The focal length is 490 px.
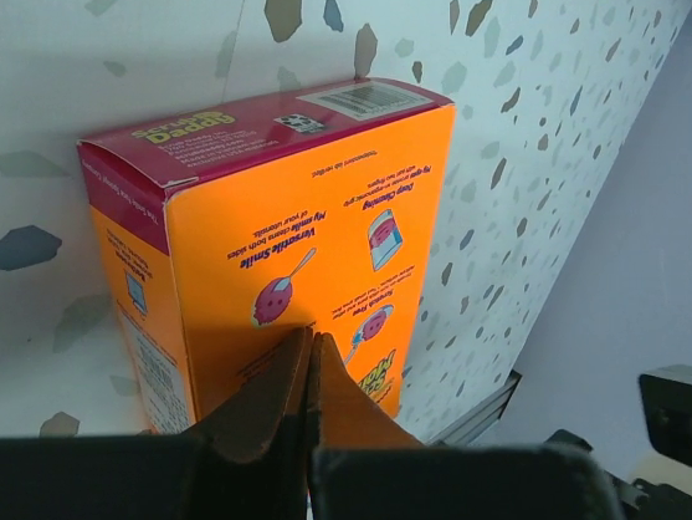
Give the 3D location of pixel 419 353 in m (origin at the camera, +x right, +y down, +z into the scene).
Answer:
(0.052, 0.067, 0.347)

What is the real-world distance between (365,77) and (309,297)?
0.086 m

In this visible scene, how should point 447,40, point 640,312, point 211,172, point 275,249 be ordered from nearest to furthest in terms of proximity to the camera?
1. point 211,172
2. point 275,249
3. point 447,40
4. point 640,312

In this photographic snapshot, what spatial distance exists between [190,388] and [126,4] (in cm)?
9.1

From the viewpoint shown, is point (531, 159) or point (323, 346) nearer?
point (323, 346)

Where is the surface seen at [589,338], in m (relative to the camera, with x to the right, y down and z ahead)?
(0.295, 0.096, 0.588)

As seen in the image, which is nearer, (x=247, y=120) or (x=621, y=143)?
(x=247, y=120)

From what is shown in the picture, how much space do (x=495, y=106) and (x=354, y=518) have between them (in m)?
0.264

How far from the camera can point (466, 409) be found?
53.3cm

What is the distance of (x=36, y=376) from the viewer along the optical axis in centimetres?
13.3

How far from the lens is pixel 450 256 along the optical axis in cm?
30.9

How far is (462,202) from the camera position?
28.6cm

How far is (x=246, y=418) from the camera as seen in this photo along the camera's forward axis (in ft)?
0.266

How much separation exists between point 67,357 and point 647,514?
0.799ft

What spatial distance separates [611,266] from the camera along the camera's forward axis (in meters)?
0.563

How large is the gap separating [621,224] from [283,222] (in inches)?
21.54

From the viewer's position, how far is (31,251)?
0.117 m

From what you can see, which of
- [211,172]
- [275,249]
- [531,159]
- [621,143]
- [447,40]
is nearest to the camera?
[211,172]

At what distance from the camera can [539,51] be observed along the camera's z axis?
10.69 inches

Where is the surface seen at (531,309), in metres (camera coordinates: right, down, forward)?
(0.206, 0.055, 0.542)

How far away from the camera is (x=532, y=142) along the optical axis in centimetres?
32.4

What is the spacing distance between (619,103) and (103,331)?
46.2cm

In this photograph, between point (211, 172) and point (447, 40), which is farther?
point (447, 40)
